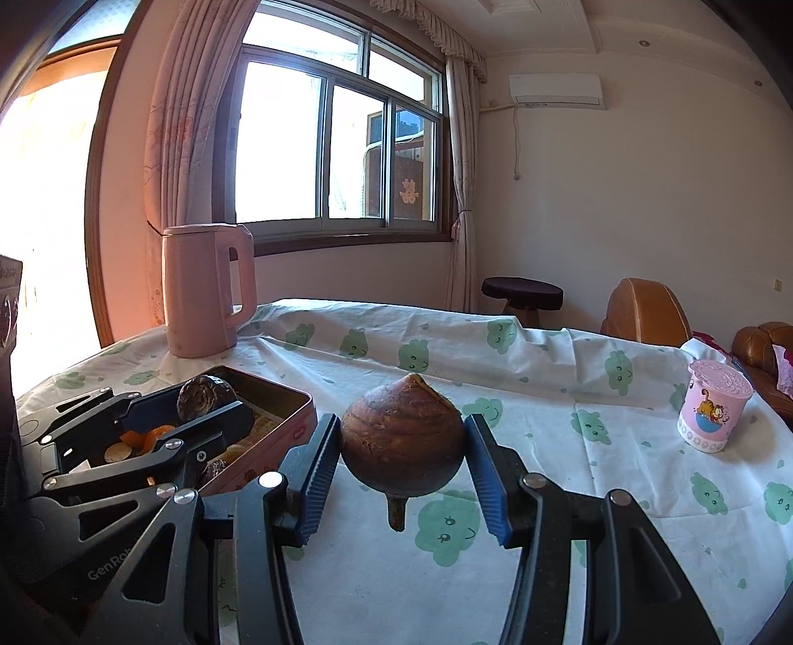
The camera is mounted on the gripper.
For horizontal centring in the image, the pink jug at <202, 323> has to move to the right.
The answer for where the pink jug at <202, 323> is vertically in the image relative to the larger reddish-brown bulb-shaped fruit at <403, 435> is up.
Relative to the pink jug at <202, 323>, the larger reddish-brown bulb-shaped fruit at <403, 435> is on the right in the image.
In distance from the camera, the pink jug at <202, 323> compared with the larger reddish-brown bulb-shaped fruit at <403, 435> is farther.
